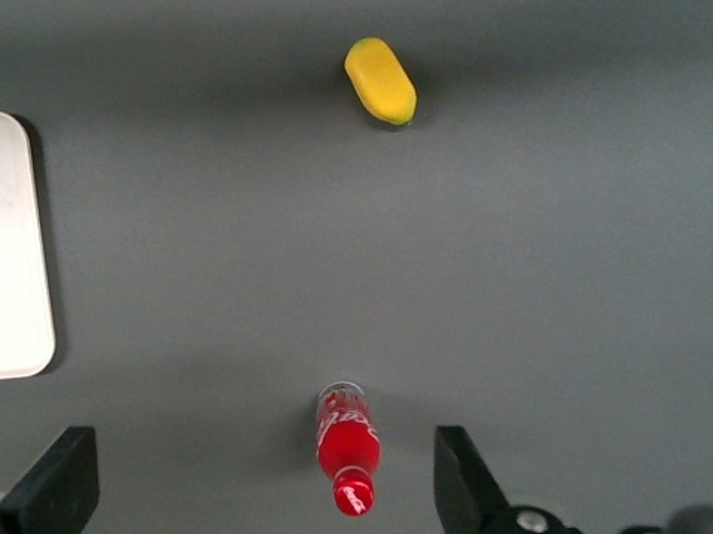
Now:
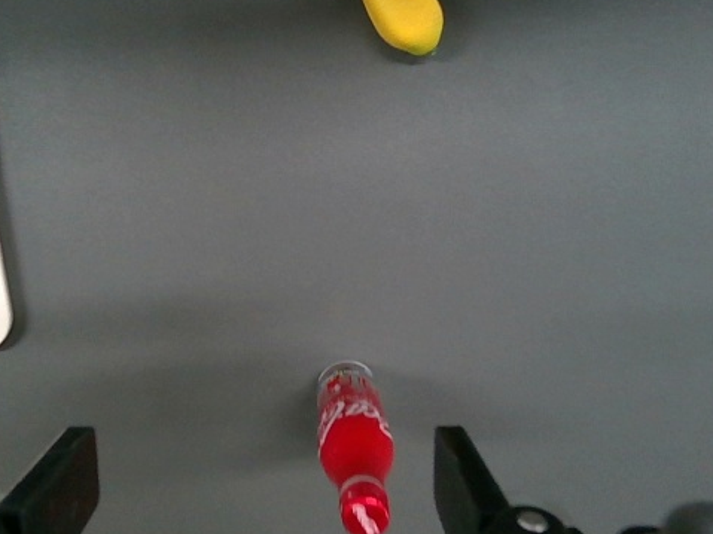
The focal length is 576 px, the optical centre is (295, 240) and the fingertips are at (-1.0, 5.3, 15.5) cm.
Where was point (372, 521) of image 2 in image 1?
[360, 500]
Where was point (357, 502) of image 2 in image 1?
[348, 485]
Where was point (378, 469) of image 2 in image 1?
[366, 462]
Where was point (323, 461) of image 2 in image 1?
[320, 459]
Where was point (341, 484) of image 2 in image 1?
[335, 473]
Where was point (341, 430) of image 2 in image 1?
[335, 433]
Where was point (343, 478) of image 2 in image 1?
[336, 469]
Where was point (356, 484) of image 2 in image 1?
[347, 471]
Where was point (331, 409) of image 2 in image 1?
[327, 418]
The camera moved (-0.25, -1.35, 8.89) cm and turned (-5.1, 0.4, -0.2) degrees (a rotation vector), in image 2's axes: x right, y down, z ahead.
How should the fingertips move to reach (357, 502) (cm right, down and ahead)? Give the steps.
Same point in image 1: (348, 485)
Lens distortion: small
Without the rotation = (348, 485) rotated by (5.1, -0.4, 0.2) degrees = (342, 427)
Shift in y = 427 − 502 = -75 px
Pixels from centre = 427 − 240 = 187 px
Depth = (focal length × move down − pixels from centre × move ahead) ÷ shift = (576 × (-1.35) − 187 × 8.89) ÷ (-75) = (-777.6 − 1662.43) ÷ (-75) = -2440.03 ÷ (-75) = 32.5 cm
Right of the camera = (x − centre x) × depth ÷ focal length = (357 − 295) × 32.5 ÷ 576 = 3.5 cm
Down from the camera = (y − centre y) × depth ÷ focal length = (502 − 240) × 32.5 ÷ 576 = 14.8 cm
From the fingertips = (right, down, depth) − fingertips = (3.5, 14.8, 32.5) − (-1.0, 5.3, 15.5) = (4.5, 9.5, 17.0) cm
Between the fingers? no
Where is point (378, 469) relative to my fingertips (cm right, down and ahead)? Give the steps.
Same point in image 1: (366, 462)
Lens distortion: small
Without the rotation = (366, 462) rotated by (5.1, -0.4, 0.2) degrees = (359, 405)
Shift in y = 405 − 469 = -64 px
Pixels from centre = 405 − 240 = 165 px
Depth = (focal length × move down − pixels from centre × move ahead) ÷ shift = (576 × (-1.35) − 165 × 8.89) ÷ (-64) = (-777.6 − 1466.85) ÷ (-64) = -2244.45 ÷ (-64) = 35.1 cm
Right of the camera = (x − centre x) × depth ÷ focal length = (378 − 295) × 35.1 ÷ 576 = 5.1 cm
Down from the camera = (y − centre y) × depth ÷ focal length = (469 − 240) × 35.1 ÷ 576 = 14.0 cm
From the fingertips = (right, down, depth) − fingertips = (5.1, 14.0, 35.1) − (-1.0, 5.3, 15.5) = (6.1, 8.7, 19.6) cm
Between the fingers? no
